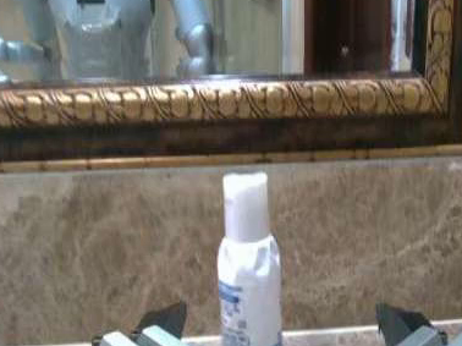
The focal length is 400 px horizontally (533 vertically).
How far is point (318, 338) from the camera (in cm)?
37.4
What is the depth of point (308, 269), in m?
0.372
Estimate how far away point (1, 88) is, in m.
0.325
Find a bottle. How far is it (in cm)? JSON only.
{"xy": [248, 273], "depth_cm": 22.9}
